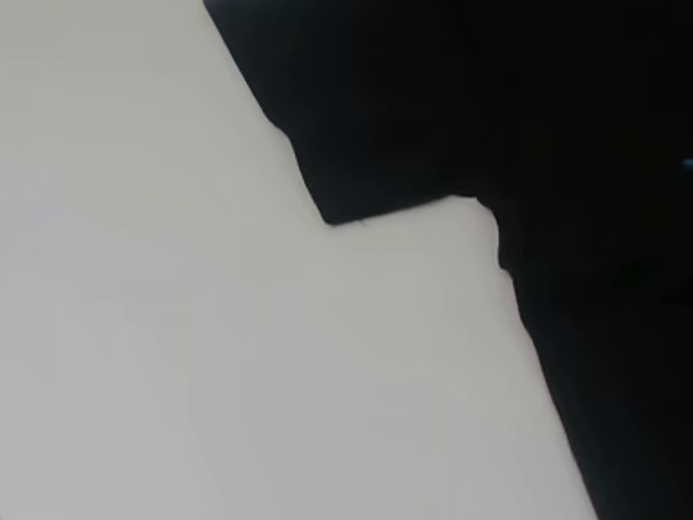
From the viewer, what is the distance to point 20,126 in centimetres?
50.8

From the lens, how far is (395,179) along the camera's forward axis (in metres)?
0.490

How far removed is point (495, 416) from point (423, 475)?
0.038 m

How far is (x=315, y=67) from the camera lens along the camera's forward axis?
1.757ft

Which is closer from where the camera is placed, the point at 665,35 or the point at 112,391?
the point at 112,391

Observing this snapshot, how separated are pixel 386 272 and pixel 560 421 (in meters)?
0.094

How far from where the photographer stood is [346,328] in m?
0.440

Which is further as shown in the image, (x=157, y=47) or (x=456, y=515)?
(x=157, y=47)

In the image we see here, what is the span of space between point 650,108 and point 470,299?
0.467 ft

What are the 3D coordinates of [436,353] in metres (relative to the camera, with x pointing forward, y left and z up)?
(0.434, -0.035, -0.037)

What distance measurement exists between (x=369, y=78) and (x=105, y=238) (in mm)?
154

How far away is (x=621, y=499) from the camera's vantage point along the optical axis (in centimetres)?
39.4

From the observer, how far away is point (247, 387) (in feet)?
1.383

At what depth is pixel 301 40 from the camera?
0.548 metres

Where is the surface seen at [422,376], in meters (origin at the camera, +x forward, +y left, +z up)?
(0.427, -0.029, -0.045)

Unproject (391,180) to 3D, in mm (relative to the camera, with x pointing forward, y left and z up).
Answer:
(489, -20, 35)

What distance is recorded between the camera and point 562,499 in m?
0.397

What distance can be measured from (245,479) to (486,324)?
0.117m

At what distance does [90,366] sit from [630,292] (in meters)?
0.218

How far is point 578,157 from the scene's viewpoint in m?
0.498
